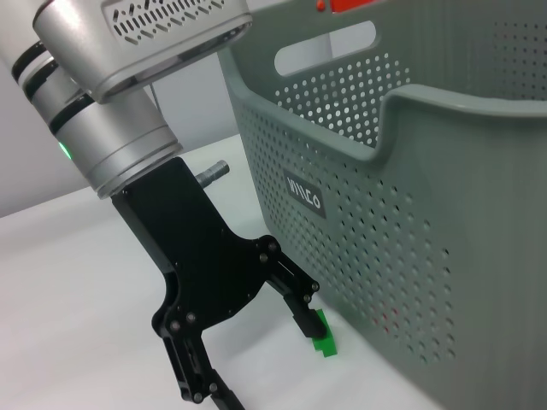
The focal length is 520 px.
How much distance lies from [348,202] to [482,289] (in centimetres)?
9.1

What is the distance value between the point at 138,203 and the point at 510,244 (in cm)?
17.0

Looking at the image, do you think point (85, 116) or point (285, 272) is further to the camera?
point (285, 272)

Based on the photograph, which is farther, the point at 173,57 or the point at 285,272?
the point at 285,272

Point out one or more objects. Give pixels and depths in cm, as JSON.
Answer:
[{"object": "small green block", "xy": [328, 346], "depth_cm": 34.5}]

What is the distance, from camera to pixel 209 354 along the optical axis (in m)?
0.374

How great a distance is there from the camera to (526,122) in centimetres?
16.0

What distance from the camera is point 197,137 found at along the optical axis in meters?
0.749

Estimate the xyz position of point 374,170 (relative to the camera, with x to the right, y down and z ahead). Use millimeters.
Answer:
(45, -18, 243)

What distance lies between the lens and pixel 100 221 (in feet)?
1.939

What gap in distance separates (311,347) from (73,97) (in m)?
0.223

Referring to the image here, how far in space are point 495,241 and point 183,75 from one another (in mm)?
584

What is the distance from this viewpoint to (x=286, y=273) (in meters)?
0.322

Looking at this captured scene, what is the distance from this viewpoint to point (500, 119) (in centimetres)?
16.3

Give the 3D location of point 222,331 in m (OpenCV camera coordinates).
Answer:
(-0.042, 0.094, 0.391)

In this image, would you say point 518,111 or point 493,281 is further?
point 493,281

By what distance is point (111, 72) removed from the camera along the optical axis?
21.9 cm

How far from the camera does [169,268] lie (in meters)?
0.275
